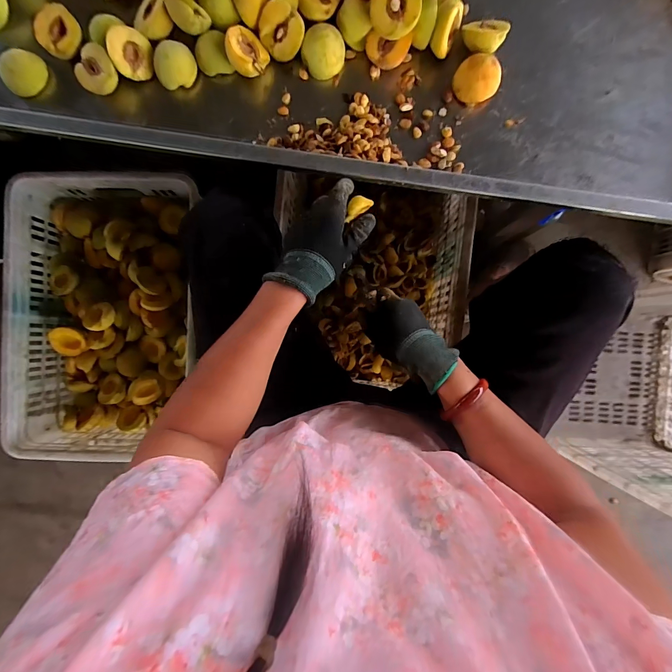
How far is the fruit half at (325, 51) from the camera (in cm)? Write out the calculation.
Edge pixels: (323, 22), (323, 81)
Actual size ~ 8.0 cm
Size in the image = 81 - 22 = 59 px
Focal length ~ 360 px
Distance from the camera = focal length * actual size / size in the image = 360 * 8.0 / 59 = 48.8 cm
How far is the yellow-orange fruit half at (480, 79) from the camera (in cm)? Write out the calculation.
Edge pixels: (477, 53), (476, 105)
Actual size ~ 7.1 cm
Size in the image = sqrt((477 - 476)**2 + (105 - 53)**2) = 52 px
Distance from the camera = focal length * actual size / size in the image = 360 * 7.1 / 52 = 49.2 cm
